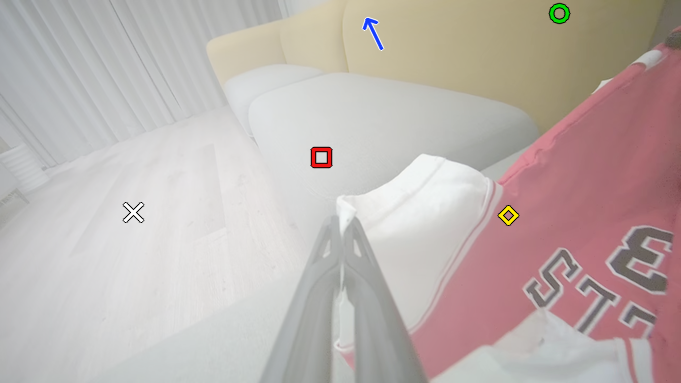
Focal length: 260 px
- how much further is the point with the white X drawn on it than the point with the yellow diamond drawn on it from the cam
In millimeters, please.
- approximately 1129 mm
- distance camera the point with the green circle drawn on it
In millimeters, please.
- approximately 506 mm
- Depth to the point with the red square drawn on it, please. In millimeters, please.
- approximately 557 mm
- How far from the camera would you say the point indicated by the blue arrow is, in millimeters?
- approximately 1104 mm
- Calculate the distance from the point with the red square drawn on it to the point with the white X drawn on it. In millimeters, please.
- approximately 1289 mm
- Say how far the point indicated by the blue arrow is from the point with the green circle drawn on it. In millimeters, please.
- approximately 794 mm
